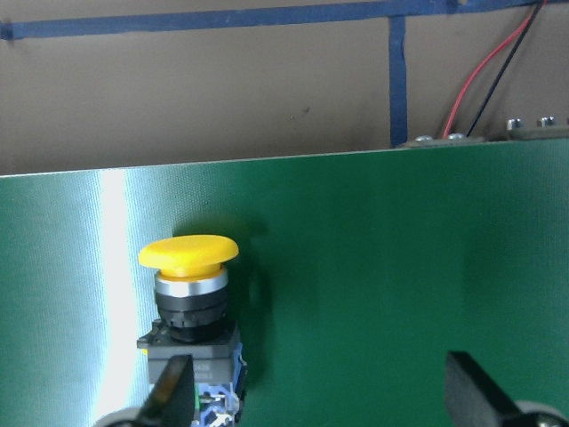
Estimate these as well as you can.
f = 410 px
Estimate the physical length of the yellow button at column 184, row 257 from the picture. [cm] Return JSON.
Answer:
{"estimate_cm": 4}
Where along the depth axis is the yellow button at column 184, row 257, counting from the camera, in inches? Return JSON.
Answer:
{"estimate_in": 6}
